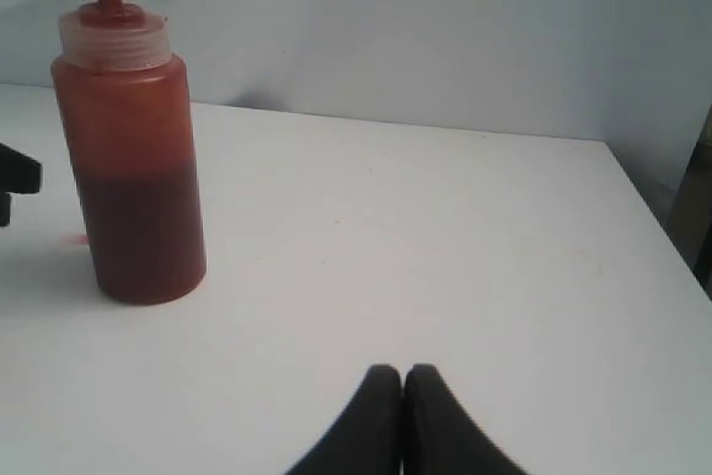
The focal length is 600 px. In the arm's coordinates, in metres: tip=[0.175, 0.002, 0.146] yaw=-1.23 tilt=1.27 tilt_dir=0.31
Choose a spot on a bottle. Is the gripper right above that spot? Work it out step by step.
Bottle: pixel (121, 86)
Where the gripper would land: below the picture
Gap right in the picture ≈ -0.146 m
Gap up in the picture ≈ 0.258 m
Picture right, in the arm's axes = (cos(yaw), sin(yaw)) = (cos(-1.23), sin(-1.23)) = (0.334, -0.942)
Picture up, in the arm's axes = (-sin(yaw), cos(yaw)) = (0.942, 0.334)
Move = gap right * picture right + gap up * picture up = -0.146 * (0.334, -0.942) + 0.258 * (0.942, 0.334) = (0.194, 0.224) m
New position = tip + move = (0.175, 0.002) + (0.194, 0.224) = (0.369, 0.226) m
Distance to move = sqrt(0.194^2 + 0.224^2) = 0.296 m
Lined up (within 0.02 m)? 0.296 >= 0.02, so no
